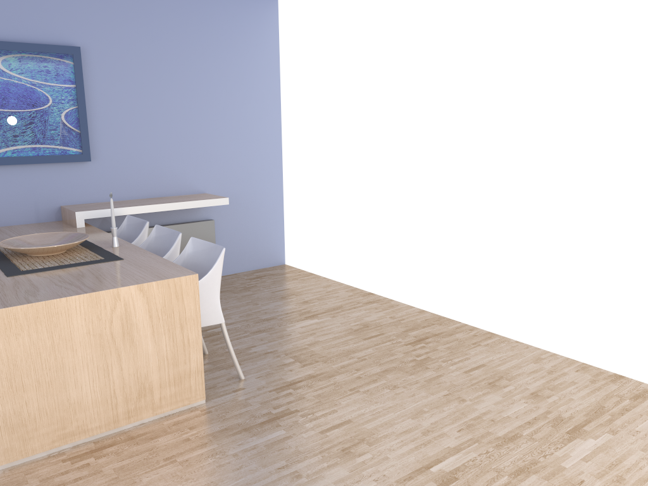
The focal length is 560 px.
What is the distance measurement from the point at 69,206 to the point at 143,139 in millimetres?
863

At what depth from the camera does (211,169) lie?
5371 millimetres

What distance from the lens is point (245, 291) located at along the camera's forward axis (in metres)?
5.08

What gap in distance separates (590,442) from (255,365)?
6.21 ft

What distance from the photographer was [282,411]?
293 centimetres

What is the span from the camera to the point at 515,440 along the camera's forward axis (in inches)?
103

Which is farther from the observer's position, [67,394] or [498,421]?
[498,421]

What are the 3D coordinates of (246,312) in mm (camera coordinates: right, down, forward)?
(-622, 556, 4501)

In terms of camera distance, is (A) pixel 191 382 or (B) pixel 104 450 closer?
(B) pixel 104 450

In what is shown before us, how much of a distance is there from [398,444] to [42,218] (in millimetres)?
3448

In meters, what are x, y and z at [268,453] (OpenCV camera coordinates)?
(-0.25, 0.95, 2.55)

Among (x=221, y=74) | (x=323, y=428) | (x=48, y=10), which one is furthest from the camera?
(x=221, y=74)

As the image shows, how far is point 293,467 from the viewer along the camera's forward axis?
2440 mm

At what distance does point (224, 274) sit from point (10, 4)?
289 centimetres

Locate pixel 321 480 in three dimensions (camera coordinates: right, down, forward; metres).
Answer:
(-0.01, 0.99, 2.35)

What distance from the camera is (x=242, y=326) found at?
13.7 feet

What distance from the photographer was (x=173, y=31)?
16.2 ft

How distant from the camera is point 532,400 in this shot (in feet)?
9.84

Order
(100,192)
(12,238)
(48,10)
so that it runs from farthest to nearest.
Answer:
1. (100,192)
2. (48,10)
3. (12,238)

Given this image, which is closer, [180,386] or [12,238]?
[180,386]

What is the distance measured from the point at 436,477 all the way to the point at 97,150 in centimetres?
378

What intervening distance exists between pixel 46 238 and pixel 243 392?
1630 millimetres

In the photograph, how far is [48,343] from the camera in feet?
8.15
